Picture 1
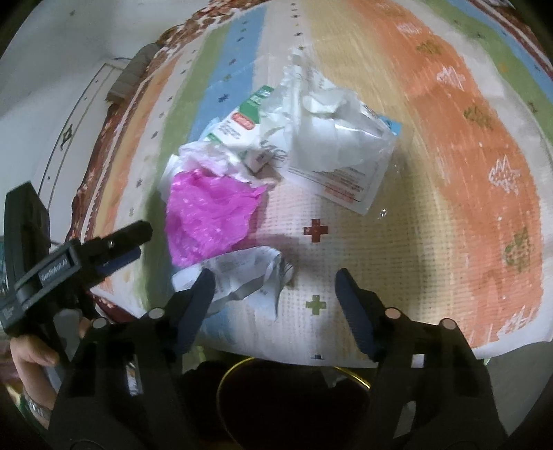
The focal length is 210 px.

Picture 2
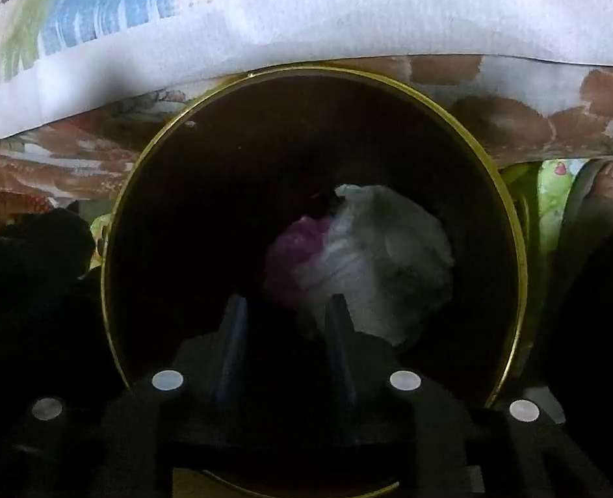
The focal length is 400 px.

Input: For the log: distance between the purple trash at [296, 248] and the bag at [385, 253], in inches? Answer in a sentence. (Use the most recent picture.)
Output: As the crow flies, the purple trash at [296, 248] to the bag at [385, 253] is 3.5 in.
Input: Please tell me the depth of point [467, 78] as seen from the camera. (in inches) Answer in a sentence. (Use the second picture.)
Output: The estimated depth of point [467, 78] from the camera is 7.2 in.
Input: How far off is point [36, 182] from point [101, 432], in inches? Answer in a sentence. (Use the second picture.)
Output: The real-world distance between point [101, 432] and point [36, 182] is approximately 23.7 in.
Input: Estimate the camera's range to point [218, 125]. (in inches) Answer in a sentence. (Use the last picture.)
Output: The image puts point [218, 125] at a depth of 9.6 in.
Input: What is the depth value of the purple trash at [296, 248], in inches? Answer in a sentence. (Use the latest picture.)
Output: The depth of the purple trash at [296, 248] is 15.6 in.
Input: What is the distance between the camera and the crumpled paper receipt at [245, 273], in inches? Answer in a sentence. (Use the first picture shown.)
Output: The crumpled paper receipt at [245, 273] appears at a camera distance of 5.5 in.
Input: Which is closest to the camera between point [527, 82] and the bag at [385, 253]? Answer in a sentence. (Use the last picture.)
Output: Comparing how far point [527, 82] and the bag at [385, 253] are from the camera, the nearer is point [527, 82].
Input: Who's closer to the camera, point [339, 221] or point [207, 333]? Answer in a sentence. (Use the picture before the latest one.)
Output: Of point [339, 221] and point [207, 333], nearest the camera position is point [339, 221].
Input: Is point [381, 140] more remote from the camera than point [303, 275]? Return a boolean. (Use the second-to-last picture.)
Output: false
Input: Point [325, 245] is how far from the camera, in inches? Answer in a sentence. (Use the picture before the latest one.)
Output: The estimated depth of point [325, 245] from the camera is 6.4 in.
